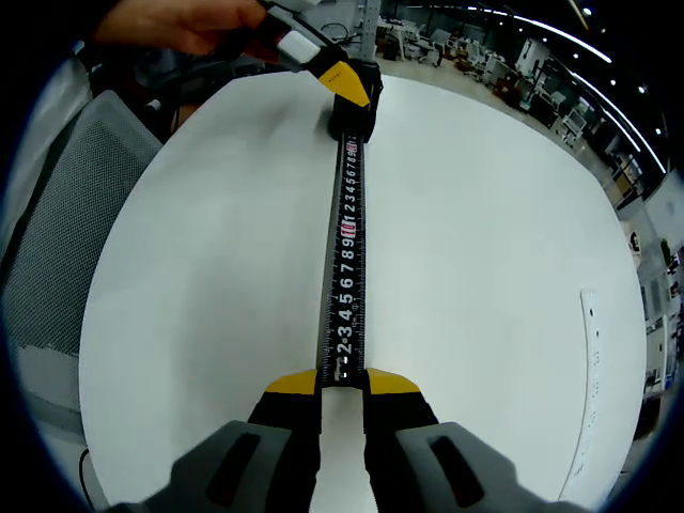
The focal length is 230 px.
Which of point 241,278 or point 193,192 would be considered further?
point 193,192

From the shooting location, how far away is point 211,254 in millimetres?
152

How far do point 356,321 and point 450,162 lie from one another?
0.21m

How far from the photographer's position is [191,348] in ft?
0.40

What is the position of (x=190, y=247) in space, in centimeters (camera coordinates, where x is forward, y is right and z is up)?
(15.3, -12.8, 1.3)

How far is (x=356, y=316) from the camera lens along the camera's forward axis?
128mm

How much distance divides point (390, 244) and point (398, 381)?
0.338ft

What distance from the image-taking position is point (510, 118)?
13.78 inches

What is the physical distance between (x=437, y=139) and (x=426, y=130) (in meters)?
0.02

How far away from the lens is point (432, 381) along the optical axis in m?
0.13

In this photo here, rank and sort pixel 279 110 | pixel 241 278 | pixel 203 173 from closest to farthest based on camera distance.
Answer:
pixel 241 278, pixel 203 173, pixel 279 110

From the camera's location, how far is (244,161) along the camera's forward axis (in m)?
0.20

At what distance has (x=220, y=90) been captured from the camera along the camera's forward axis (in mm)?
300

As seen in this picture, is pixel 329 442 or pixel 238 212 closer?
pixel 329 442

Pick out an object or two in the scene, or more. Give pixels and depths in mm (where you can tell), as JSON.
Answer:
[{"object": "grey mesh chair", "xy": [75, 224]}, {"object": "case", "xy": [353, 112], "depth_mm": 188}, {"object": "blade", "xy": [344, 268], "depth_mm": 140}]

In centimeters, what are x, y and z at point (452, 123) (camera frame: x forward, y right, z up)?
(26.8, 16.1, 21.2)

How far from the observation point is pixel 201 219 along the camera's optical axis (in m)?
0.17

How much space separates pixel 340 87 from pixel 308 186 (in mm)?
94
